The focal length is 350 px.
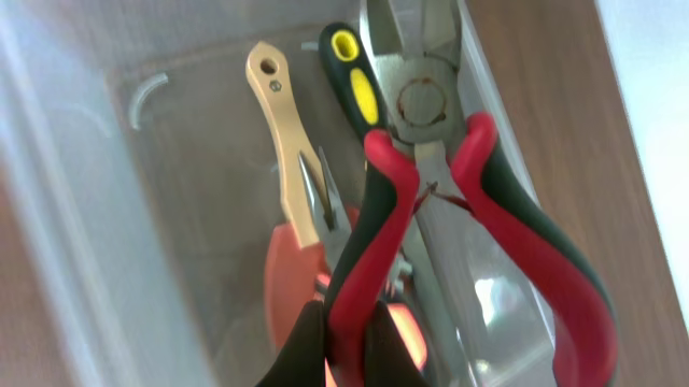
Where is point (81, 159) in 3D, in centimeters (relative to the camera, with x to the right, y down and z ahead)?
(-15.2, -1.9, 20.2)

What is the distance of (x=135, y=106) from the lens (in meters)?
0.213

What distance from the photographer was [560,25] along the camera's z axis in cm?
31.6

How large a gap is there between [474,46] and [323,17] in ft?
0.416

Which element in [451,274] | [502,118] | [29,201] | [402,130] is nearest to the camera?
[402,130]

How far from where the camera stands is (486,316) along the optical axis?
0.259 metres

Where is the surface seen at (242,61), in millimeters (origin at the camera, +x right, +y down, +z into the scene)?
(-66, -88, 234)

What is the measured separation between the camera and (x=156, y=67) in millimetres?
219

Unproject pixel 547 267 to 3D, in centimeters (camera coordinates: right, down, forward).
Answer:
(4.5, 1.6, 7.5)

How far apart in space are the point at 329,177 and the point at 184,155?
0.092 metres

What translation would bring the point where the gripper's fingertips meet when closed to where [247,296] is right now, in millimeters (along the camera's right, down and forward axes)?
(-59, 30, 122)

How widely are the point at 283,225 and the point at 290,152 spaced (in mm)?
45

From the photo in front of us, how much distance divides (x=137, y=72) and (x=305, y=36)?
0.113 metres

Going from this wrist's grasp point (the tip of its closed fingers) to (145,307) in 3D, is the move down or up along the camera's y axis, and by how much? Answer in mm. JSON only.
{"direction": "down", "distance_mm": 33}

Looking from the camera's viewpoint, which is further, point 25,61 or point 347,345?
point 25,61

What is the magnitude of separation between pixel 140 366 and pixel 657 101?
440mm

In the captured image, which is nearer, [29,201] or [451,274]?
[29,201]

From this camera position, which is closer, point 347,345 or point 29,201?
point 347,345

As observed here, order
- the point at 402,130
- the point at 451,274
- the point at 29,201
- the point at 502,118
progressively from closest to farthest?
the point at 402,130, the point at 29,201, the point at 451,274, the point at 502,118

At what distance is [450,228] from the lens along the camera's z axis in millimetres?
258

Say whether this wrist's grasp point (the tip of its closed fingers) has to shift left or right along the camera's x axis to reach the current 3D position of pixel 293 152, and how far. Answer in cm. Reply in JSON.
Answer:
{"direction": "left", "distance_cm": 2.9}

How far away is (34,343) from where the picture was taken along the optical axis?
186 mm

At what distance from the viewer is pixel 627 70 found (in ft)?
1.040

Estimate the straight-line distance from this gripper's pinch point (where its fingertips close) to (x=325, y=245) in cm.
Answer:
11.5

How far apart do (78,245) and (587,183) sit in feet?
1.249

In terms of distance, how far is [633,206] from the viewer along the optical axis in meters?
0.313

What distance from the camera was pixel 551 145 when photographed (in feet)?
0.970
